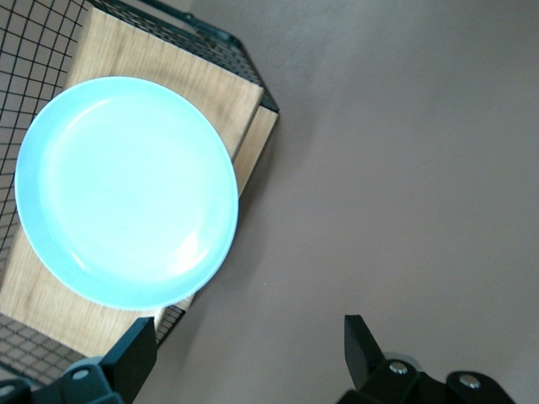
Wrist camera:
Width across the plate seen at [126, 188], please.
Approximately 0.18 meters.

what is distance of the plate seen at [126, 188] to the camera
Approximately 0.27 meters.

